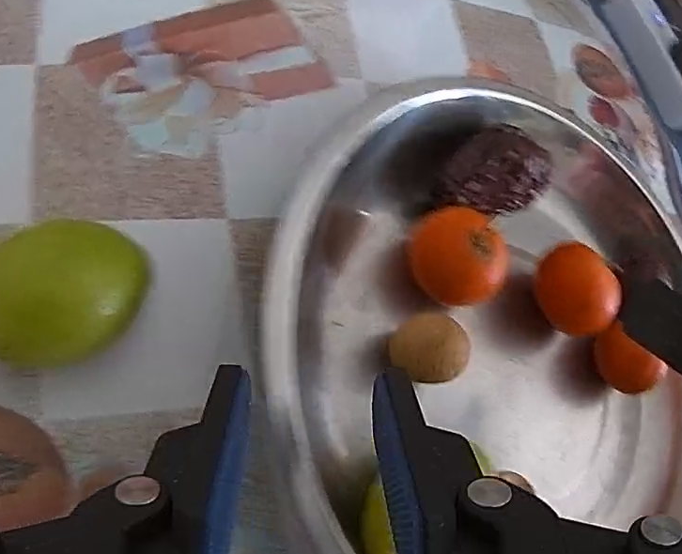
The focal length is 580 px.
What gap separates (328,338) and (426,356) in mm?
33

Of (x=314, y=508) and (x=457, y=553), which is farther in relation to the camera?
(x=314, y=508)

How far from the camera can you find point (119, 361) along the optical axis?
163 mm

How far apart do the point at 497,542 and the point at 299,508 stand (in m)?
0.08

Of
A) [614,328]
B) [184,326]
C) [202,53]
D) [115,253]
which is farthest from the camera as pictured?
[614,328]

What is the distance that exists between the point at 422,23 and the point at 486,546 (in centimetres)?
25.0

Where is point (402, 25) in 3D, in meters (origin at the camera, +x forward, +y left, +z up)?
(0.257, -0.031, 0.119)

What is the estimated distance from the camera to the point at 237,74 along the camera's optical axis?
21.1 centimetres

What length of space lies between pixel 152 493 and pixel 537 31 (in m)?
0.32

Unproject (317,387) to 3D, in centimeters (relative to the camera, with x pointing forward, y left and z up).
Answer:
(18.4, 0.7, -3.6)

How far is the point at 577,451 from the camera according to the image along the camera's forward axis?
0.23 m

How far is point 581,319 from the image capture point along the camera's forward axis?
0.713 ft

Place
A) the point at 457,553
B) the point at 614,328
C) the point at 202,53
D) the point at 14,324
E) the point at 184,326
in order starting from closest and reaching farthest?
1. the point at 457,553
2. the point at 14,324
3. the point at 184,326
4. the point at 202,53
5. the point at 614,328

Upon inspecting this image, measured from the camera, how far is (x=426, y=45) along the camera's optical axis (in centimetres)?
26.0

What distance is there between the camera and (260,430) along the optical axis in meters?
0.17

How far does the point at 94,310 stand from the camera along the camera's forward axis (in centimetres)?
13.7

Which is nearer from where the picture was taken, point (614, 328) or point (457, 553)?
point (457, 553)

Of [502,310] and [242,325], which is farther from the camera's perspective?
[502,310]

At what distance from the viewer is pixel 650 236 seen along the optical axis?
0.870 feet

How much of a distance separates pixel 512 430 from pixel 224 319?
0.12 metres

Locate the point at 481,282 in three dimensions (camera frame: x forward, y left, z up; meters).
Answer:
(0.200, -0.049, -0.002)

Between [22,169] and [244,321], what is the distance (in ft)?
0.29

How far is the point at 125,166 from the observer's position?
0.598 feet
